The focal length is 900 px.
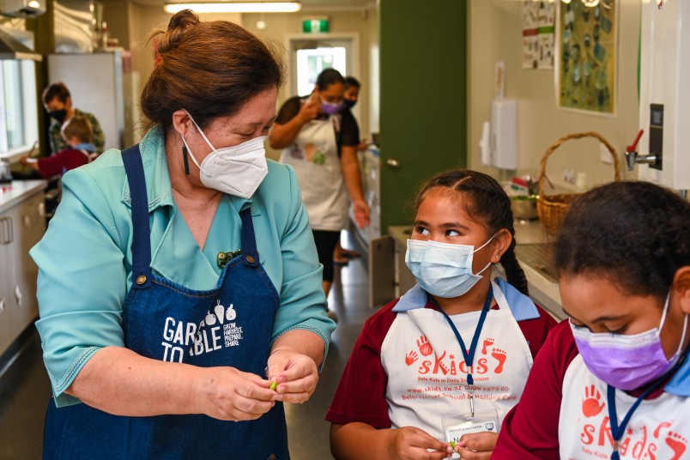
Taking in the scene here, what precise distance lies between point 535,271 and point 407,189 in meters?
2.74

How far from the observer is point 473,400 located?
1786 mm

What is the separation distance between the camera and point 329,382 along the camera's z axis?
466cm

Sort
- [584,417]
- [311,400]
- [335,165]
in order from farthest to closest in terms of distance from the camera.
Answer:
[335,165]
[311,400]
[584,417]

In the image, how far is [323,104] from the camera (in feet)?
17.4

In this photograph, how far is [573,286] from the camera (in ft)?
4.05

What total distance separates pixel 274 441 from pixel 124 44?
1061 centimetres

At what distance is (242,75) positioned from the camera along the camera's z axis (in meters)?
1.56

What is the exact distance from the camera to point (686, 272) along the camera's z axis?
3.92 ft

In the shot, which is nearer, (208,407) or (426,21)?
(208,407)

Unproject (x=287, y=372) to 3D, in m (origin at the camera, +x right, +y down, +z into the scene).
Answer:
(-0.09, 0.24, 1.49)

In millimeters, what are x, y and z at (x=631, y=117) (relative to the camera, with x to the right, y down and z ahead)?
(1132, -446, 3564)

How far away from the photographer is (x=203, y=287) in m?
1.55

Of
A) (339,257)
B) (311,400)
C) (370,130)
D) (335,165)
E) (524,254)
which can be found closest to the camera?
(524,254)

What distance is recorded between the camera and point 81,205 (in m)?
1.50

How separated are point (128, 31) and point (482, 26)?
280 inches

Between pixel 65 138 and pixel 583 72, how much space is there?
4.30 m

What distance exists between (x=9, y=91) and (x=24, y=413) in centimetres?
465

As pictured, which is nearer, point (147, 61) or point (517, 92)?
point (147, 61)

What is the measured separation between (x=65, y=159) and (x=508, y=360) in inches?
210

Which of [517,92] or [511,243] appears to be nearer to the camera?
[511,243]

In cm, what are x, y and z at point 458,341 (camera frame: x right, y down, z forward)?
(23, 23, 186)

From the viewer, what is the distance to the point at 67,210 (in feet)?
4.94
